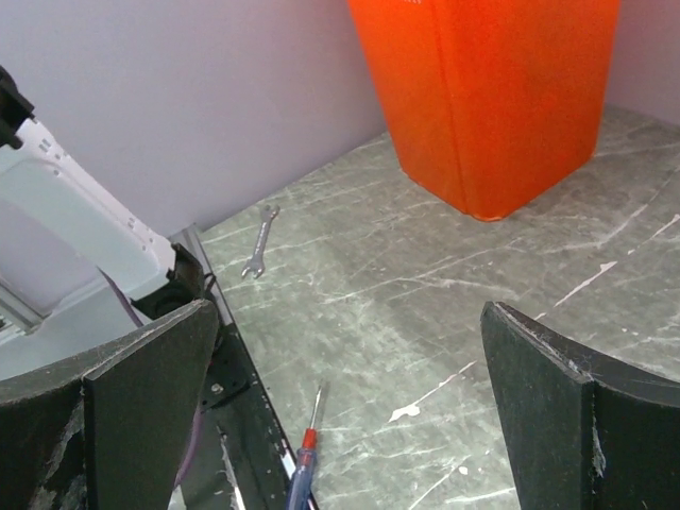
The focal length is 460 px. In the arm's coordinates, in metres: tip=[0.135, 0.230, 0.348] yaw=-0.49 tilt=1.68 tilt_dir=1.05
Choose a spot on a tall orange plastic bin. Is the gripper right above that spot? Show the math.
Tall orange plastic bin: at (491, 66)
Where the gripper would land: below the image
Error right in the image: about 0.112 m
Error up in the image: about 0.403 m
Image right, in the arm's axes = (cos(yaw), sin(yaw)) = (cos(-0.49), sin(-0.49)) = (0.882, -0.471)
Image up, in the arm's axes = (-sin(yaw), cos(yaw)) = (0.471, 0.882)
Move = error right * image right + error up * image up = 0.112 * (0.882, -0.471) + 0.403 * (0.471, 0.882) = (0.289, 0.303) m
Goal = tip + move = (0.135, 0.230) + (0.289, 0.303) = (0.424, 0.533) m
Distance to move = sqrt(0.289^2 + 0.303^2) = 0.419 m
Lined up (within 0.02 m)? 0.419 >= 0.02, so no
